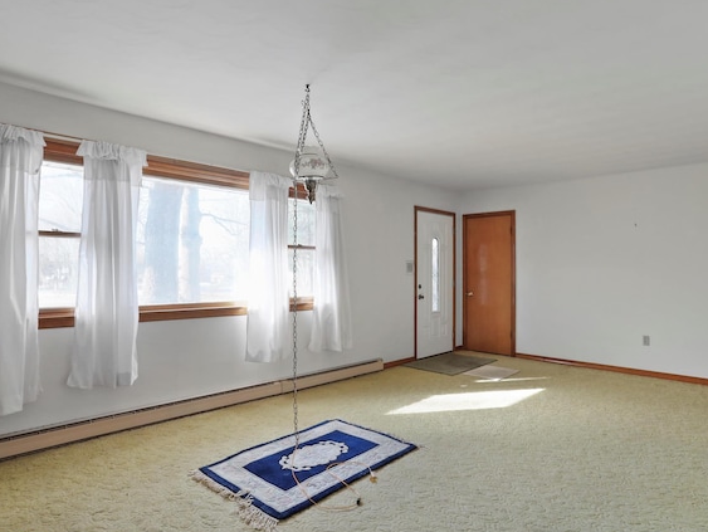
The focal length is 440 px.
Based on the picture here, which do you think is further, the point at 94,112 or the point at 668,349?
the point at 668,349

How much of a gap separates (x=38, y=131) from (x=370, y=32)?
2583 mm

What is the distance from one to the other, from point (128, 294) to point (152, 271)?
409 mm

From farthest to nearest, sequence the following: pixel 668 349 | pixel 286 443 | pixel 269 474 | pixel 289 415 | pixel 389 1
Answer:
pixel 668 349
pixel 289 415
pixel 286 443
pixel 269 474
pixel 389 1

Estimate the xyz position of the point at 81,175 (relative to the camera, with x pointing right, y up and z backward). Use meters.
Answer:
(-2.19, 0.73, -3.52)

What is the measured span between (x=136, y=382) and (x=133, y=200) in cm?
154

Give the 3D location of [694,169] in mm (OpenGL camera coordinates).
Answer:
(4038, 1150, -5280)

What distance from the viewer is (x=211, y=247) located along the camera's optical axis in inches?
169

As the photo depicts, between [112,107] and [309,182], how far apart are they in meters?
1.90

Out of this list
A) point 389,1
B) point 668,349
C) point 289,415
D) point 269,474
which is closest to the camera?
point 389,1

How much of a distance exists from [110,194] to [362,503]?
9.70ft

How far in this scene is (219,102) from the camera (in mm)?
3442

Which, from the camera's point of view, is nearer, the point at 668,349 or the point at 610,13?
the point at 610,13

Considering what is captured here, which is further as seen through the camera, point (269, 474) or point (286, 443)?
point (286, 443)

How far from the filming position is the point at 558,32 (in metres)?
2.40

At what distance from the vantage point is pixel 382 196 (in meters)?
6.00

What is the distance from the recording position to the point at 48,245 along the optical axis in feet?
11.1

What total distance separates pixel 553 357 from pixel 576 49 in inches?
190

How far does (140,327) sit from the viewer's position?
3788 millimetres

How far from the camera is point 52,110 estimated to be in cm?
332

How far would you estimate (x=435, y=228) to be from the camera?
688 centimetres

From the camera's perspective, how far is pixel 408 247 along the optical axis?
6.38 meters

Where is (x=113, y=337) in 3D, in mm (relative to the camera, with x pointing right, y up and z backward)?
(-1894, -564, -3465)
